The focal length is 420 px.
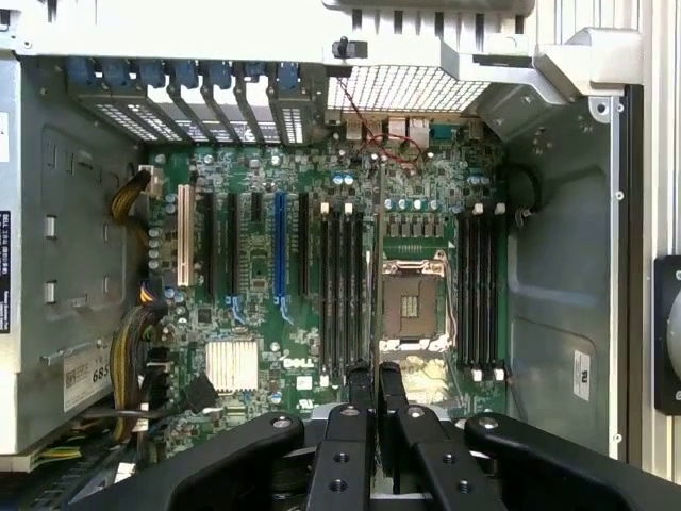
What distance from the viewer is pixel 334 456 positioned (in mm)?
87

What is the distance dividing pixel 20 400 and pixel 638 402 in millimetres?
342

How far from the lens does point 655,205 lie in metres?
0.41

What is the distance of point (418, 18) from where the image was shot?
1.311 feet

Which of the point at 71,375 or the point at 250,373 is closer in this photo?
the point at 71,375

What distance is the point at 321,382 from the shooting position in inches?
14.59

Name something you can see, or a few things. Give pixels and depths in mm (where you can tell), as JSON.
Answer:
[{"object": "ram", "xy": [380, 250]}, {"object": "open case", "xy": [553, 267], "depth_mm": 314}, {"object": "motherboard", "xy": [267, 309], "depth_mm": 373}]

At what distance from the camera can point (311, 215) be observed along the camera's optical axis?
37.3 centimetres

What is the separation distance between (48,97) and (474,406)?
0.40m

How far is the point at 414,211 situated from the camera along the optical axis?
380 mm

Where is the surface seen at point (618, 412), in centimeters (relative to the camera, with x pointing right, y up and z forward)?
(15.9, -8.7, 23.6)

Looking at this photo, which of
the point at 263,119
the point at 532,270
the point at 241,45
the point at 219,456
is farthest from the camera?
the point at 532,270

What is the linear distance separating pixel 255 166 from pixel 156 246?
110 millimetres

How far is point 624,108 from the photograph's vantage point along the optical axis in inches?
9.34

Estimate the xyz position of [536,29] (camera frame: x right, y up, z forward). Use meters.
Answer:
(0.194, 0.227, 0.407)

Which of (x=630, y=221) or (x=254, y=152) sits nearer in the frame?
(x=630, y=221)

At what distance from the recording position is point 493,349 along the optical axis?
38.1cm

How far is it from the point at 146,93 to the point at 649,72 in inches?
18.32
